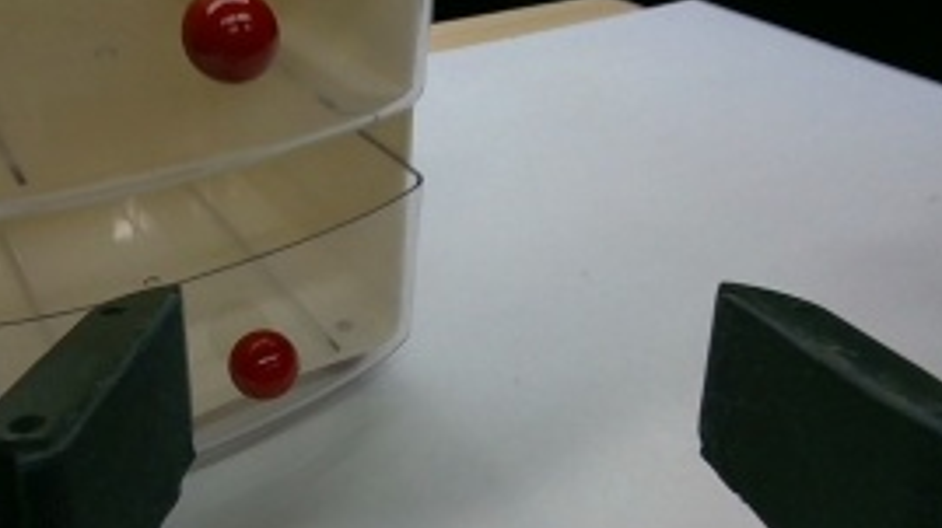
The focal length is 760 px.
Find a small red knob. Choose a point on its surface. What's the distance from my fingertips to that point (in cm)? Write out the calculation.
Where the fingertips would meet: at (453, 327), depth ≈ 11.4 cm
Small red knob: at (232, 29), depth ≈ 13.0 cm
Ahead = object depth - fingertip depth = 13.0 - 11.4 = 1.6 cm
Right of the fingertips ≈ -3.6 cm
Down from the fingertips ≈ -5.0 cm
Straight-line distance = √(ahead² + right² + down²) = √(1.6² + (-3.6)² + (-5.0)²) = 6.4 cm
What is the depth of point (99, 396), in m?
0.07
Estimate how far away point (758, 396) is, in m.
0.09
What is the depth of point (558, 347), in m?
0.28
